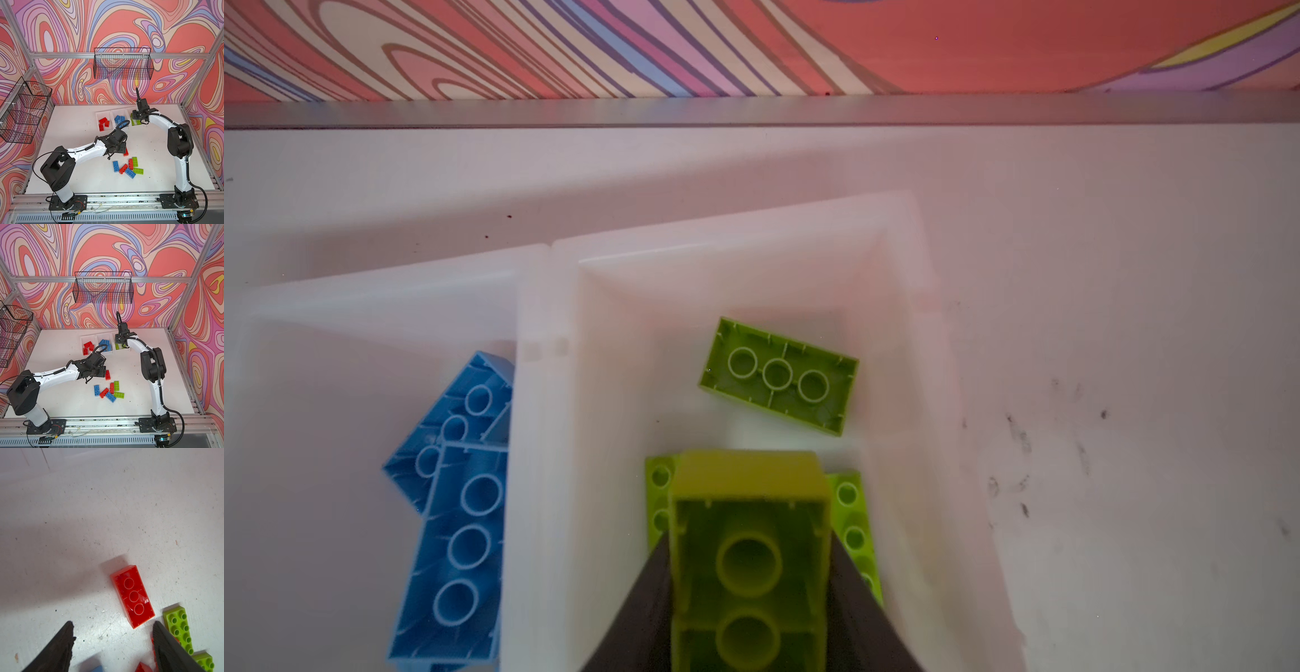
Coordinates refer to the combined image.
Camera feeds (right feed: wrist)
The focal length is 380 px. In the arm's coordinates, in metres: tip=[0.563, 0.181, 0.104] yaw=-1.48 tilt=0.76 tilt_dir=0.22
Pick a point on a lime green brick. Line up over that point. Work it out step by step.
Lime green brick: pixel (749, 505)
Going straight down, the gripper lands at: (737, 548)
Error right in the image ≈ 0.005 m
Error up in the image ≈ 0.012 m
Image right, in the arm's axes = (cos(yaw), sin(yaw)) = (cos(-1.48), sin(-1.48)) = (0.091, -0.996)
Image up, in the arm's axes = (-sin(yaw), cos(yaw)) = (0.996, 0.091)
Move = error right · image right + error up · image up = 0.005 · (0.091, -0.996) + 0.012 · (0.996, 0.091) = (0.012, -0.004) m
Goal = tip + move = (0.563, 0.181) + (0.012, -0.004) = (0.575, 0.177) m
Distance to move = √(0.012² + (-0.004)²) = 0.013 m
Lined up before the move (within 0.02 m)? 0.013 < 0.02, so yes
